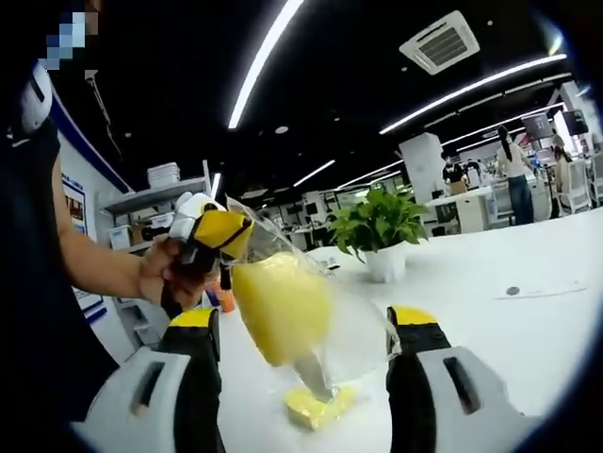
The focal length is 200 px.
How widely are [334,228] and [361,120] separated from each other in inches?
145.73

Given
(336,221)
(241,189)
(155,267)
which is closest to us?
(155,267)

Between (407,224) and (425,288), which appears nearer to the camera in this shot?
(425,288)

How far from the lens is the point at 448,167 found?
10.090 ft

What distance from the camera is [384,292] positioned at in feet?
1.865

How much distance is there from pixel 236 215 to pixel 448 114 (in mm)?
5416

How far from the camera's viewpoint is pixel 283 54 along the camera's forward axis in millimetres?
1649

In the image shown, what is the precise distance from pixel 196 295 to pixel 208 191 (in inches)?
78.55

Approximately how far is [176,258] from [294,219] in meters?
5.861

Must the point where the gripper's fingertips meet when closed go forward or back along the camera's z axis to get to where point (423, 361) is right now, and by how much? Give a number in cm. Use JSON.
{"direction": "back", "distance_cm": 7.6}

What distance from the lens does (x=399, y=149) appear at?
5058mm

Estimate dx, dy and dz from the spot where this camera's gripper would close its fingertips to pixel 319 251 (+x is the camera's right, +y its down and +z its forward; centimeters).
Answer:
(12.9, 18.8, 152.1)

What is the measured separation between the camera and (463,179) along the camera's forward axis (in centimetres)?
278.2

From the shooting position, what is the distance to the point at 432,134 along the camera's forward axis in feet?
14.063

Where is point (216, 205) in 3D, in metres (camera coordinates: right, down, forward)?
(-0.119, -0.023, 0.255)

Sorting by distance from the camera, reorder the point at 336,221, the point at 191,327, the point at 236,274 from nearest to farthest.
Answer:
the point at 191,327
the point at 236,274
the point at 336,221

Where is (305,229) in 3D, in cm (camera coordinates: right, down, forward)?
(7.7, 21.7, 581.3)

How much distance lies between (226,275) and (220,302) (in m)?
0.652

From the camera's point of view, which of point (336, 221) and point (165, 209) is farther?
point (165, 209)

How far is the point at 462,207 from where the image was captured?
2.233 meters

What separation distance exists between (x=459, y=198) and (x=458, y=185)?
0.843 m

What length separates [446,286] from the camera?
432mm

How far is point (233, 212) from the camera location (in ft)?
0.469

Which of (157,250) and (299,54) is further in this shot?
(299,54)

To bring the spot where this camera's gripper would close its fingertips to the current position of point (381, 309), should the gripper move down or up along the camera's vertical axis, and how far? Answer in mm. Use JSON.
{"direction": "down", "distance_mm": 180}

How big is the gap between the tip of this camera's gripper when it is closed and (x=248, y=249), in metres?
0.063

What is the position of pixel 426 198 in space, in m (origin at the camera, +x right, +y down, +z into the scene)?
(3.245, -0.623, 4.488)
